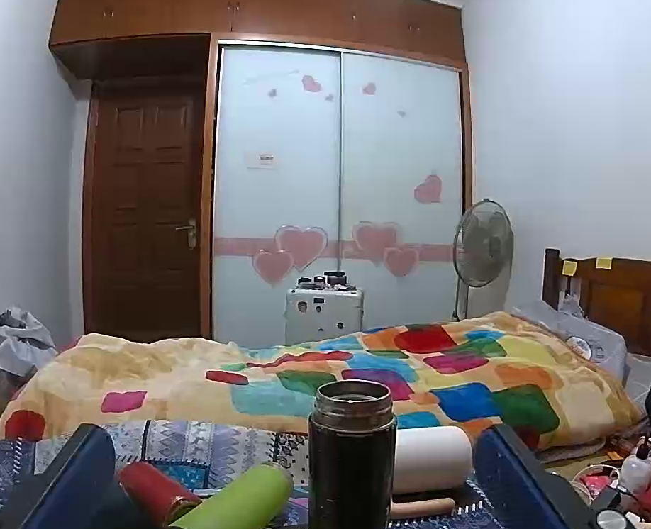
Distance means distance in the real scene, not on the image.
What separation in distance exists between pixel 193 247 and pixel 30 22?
1818 mm

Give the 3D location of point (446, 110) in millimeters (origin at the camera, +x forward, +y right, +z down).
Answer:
(2501, 747, -949)

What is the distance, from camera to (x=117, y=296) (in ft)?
9.04

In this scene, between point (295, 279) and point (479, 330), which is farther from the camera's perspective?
point (295, 279)

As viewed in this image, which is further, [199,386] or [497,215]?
[497,215]

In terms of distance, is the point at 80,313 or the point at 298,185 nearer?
the point at 298,185

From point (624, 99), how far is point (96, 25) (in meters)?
2.68

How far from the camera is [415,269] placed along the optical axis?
2.50 metres

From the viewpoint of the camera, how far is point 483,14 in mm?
2211

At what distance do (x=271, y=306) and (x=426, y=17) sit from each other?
6.756 ft

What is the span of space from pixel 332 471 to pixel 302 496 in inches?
10.68

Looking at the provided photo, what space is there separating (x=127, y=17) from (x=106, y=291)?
1822 millimetres

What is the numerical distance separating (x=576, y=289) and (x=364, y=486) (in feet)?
5.56

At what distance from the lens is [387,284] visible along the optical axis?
2471 mm

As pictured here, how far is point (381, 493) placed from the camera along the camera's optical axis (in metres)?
0.27

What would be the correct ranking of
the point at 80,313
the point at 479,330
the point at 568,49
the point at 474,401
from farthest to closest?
1. the point at 80,313
2. the point at 568,49
3. the point at 479,330
4. the point at 474,401

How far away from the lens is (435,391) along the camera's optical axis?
993 millimetres

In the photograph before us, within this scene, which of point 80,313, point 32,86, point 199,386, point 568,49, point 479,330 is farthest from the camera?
point 80,313

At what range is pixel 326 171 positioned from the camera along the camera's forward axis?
2.39 meters

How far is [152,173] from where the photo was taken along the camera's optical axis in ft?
9.05

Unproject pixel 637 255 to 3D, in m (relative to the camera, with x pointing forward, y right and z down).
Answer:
(1.298, 1.142, -0.060)

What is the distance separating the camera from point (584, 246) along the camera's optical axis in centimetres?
160.1

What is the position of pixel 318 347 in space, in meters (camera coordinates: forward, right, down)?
(1.375, -0.023, 0.262)
